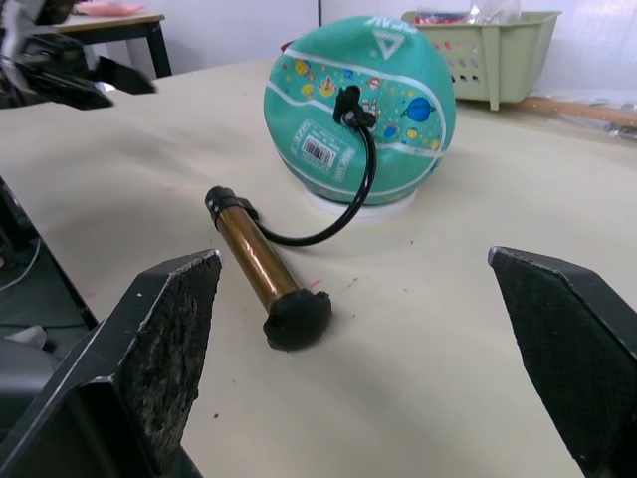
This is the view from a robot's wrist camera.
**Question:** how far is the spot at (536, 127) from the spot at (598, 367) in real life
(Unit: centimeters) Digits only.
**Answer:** 56.2

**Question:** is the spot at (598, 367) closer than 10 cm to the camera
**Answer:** yes

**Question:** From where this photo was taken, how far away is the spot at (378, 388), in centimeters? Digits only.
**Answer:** 21.8

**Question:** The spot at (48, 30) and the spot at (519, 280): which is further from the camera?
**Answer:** spot at (48, 30)

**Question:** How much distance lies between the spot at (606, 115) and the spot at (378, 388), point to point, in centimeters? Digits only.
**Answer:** 51.8

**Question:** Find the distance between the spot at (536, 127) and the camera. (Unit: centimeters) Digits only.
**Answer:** 53.4

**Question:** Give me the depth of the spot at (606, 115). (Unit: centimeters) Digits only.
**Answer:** 51.1

